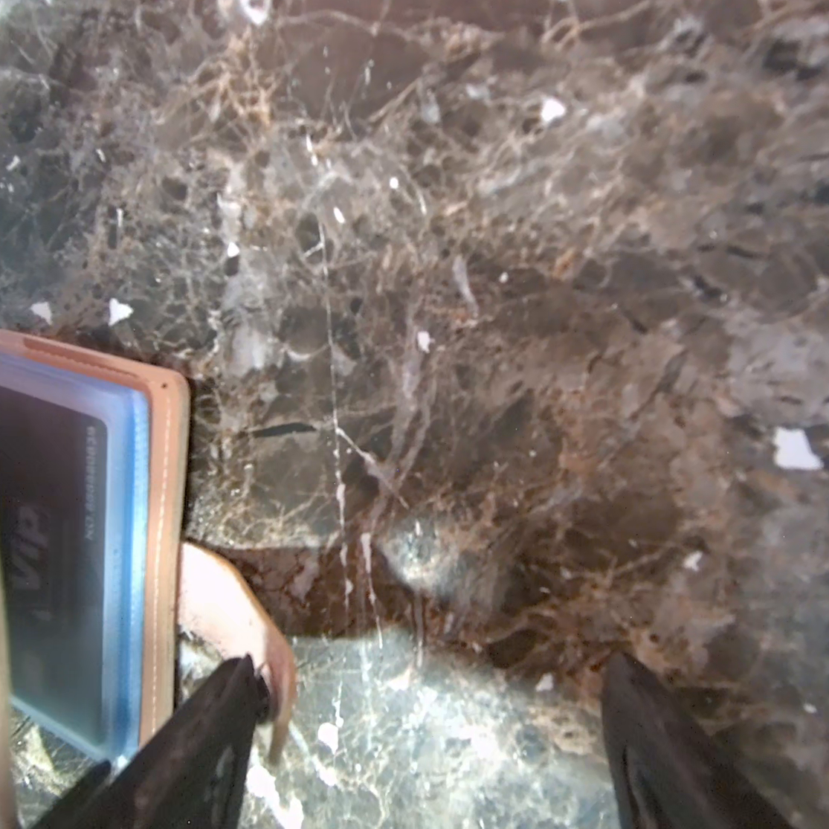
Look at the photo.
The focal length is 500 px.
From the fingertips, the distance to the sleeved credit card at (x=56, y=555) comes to 0.098 m.
